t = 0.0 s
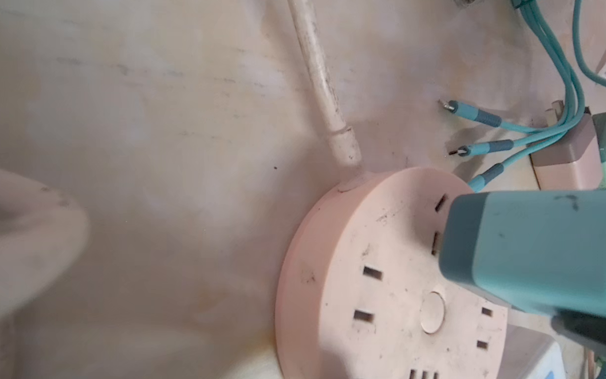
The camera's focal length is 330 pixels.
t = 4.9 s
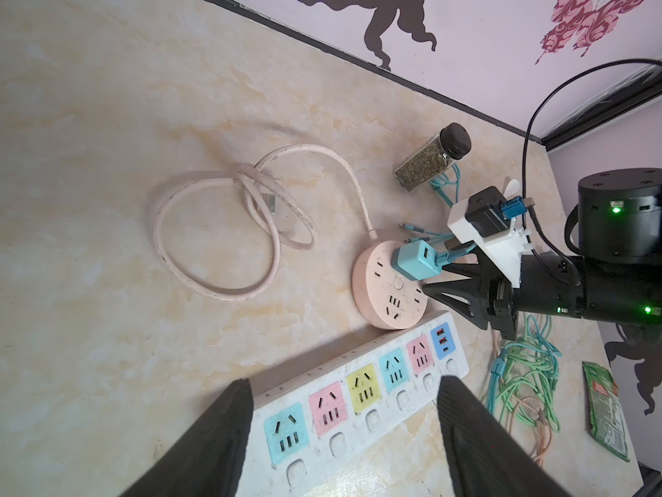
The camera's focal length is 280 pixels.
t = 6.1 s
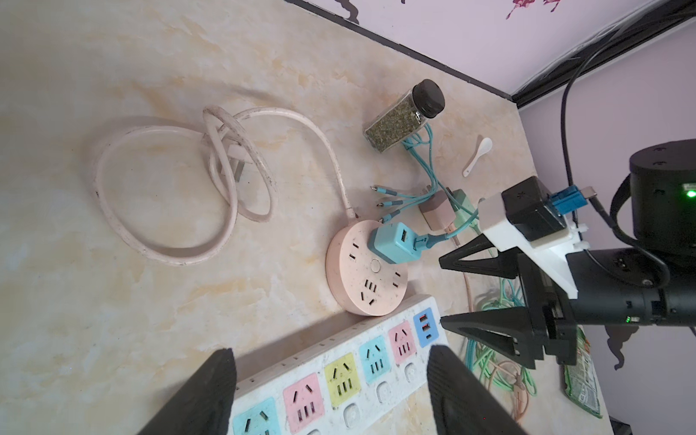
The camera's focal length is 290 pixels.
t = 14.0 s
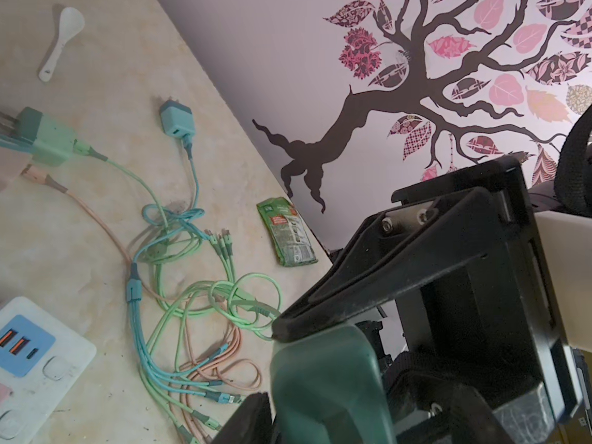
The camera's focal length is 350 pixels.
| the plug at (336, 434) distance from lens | 3.2 inches |
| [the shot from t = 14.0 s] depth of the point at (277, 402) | 3.3 inches |
